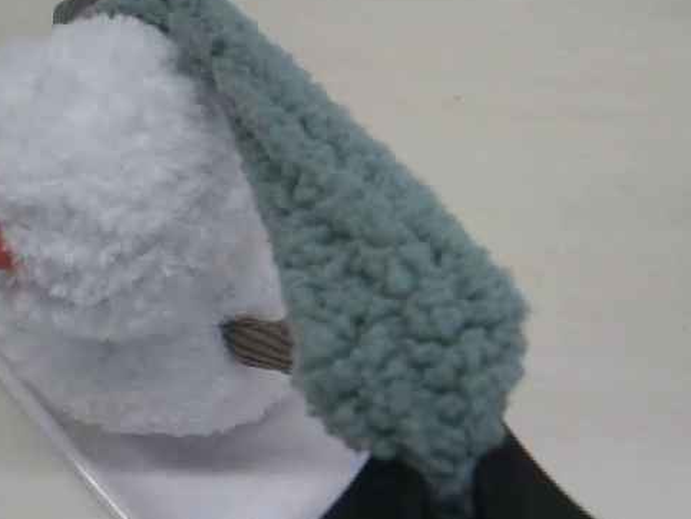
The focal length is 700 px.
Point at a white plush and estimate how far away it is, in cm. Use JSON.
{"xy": [98, 154], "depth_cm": 20.4}
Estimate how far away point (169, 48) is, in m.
0.225
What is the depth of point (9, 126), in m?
0.203
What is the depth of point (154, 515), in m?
0.328
